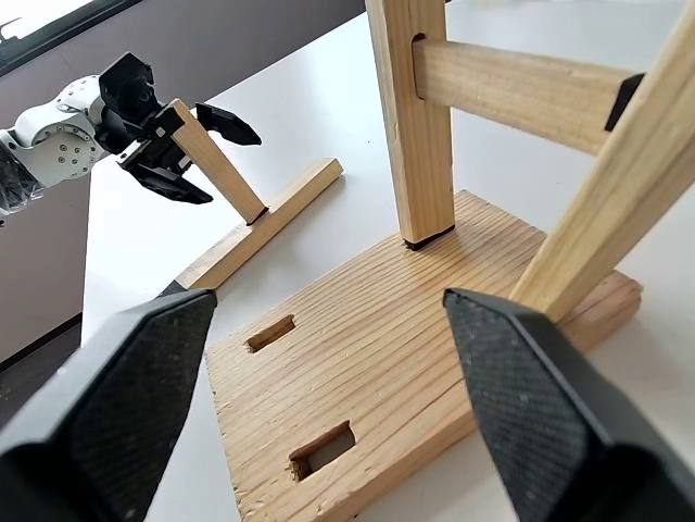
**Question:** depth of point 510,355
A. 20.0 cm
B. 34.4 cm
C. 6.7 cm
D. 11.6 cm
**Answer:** C

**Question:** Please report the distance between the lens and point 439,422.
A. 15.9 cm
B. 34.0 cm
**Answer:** A

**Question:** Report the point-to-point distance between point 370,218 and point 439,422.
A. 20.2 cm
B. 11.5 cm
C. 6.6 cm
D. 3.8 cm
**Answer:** A

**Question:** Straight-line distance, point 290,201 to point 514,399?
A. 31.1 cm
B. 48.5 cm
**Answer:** A

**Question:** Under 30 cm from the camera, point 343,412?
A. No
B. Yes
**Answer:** B

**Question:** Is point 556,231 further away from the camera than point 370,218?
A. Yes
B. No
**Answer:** B

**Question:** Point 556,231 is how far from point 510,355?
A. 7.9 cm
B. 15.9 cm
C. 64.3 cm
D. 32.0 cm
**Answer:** A

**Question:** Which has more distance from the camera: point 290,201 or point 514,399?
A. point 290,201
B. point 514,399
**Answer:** A

